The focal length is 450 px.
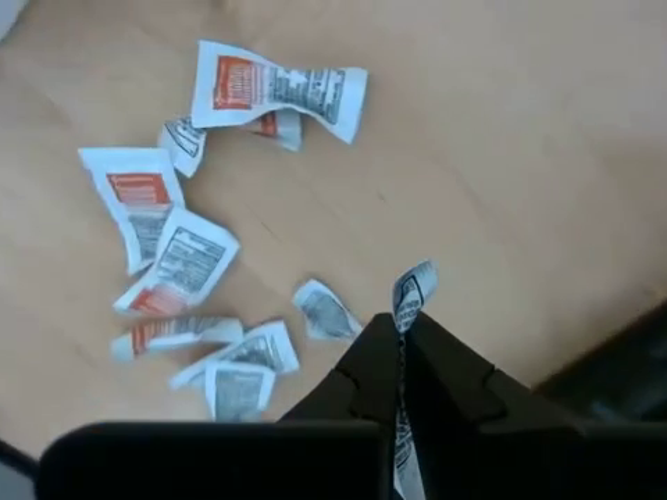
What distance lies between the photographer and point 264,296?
0.210 meters

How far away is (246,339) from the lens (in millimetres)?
216

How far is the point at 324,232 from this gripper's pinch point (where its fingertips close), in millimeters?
93

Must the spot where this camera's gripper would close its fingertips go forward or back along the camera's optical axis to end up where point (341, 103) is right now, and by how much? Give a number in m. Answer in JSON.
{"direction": "forward", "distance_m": 0.053}

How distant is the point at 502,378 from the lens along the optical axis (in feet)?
0.226

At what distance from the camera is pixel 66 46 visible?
0.169 metres

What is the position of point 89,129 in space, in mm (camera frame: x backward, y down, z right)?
(-181, -48, -96)

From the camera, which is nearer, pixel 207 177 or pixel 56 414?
pixel 207 177

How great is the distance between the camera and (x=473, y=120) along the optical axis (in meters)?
0.172

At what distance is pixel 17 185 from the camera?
0.631 ft

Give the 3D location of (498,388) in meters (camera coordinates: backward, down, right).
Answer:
(-0.065, 0.021, 0.025)

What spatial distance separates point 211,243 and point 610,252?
0.572 ft

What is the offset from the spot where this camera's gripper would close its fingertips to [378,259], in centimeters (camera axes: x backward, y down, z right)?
(-9.2, -1.5, 0.5)

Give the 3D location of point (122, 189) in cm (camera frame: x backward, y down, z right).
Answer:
(-17.9, -2.4, -8.2)

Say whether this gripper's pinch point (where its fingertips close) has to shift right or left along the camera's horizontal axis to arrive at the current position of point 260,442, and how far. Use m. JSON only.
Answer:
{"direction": "left", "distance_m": 0.021}

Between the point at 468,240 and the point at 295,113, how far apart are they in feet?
0.299

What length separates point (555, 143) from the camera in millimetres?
175

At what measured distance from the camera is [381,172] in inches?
7.21

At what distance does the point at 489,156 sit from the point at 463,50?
0.042 m

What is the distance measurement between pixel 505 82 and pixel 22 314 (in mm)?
241

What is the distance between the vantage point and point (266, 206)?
19.1 cm

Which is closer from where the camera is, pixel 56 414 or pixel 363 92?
pixel 363 92

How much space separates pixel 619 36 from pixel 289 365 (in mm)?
196

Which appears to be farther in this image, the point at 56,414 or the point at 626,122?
the point at 56,414

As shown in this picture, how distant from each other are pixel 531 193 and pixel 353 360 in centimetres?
14.0
